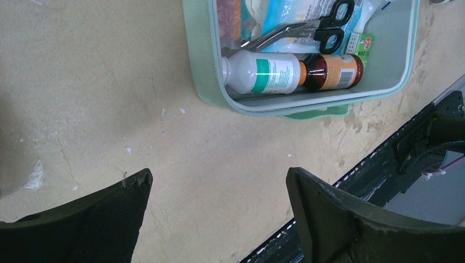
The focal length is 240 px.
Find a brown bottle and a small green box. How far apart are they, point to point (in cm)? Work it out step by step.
Brown bottle: at (334, 71), depth ~ 27.6 cm
Small green box: at (361, 40), depth ~ 29.9 cm
Gap across the image ~ 6.3 cm
Depth gap = 29.9 - 27.6 = 2.3 cm
Total distance = sqrt(gap across the image**2 + depth gap**2) = sqrt(6.3**2 + 2.3**2) = 6.7 cm
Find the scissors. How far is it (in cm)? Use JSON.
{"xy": [317, 29], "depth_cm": 26.7}
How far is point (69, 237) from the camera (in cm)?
7.6
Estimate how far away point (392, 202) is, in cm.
44.8
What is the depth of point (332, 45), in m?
0.29
